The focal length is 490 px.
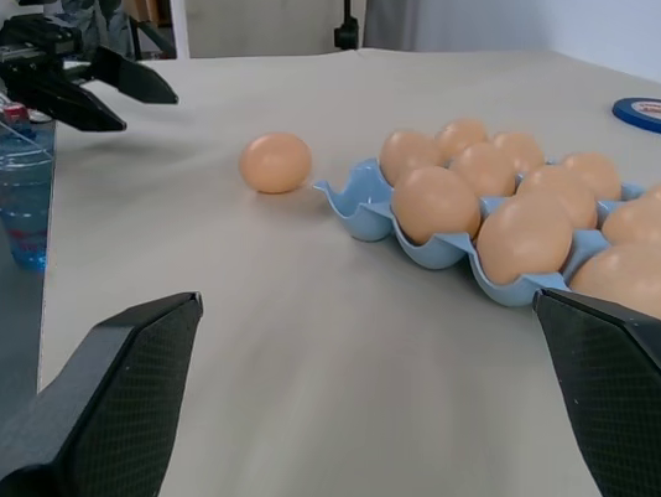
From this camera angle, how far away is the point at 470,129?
313 mm

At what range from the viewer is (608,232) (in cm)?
24.7

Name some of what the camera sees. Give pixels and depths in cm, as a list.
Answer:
- carton (379, 213): 27.1 cm

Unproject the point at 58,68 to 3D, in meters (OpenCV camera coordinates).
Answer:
(-0.188, -0.124, 0.345)

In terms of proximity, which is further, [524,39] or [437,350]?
[524,39]

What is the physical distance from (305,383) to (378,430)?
0.037 meters

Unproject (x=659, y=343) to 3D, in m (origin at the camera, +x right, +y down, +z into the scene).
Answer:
(0.047, 0.014, 0.068)

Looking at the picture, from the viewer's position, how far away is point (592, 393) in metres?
0.080

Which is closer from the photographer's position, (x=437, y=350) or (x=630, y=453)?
(x=630, y=453)

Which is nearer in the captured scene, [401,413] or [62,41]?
[401,413]

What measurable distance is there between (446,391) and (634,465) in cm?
13.2

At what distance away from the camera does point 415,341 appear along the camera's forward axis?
0.221 m

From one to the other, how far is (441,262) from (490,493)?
0.123 meters

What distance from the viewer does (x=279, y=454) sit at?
6.78 inches

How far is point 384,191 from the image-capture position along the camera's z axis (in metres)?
0.297

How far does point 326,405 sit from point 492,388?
0.227ft

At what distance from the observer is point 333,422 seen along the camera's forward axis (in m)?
0.184

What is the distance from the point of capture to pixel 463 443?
17.6 cm
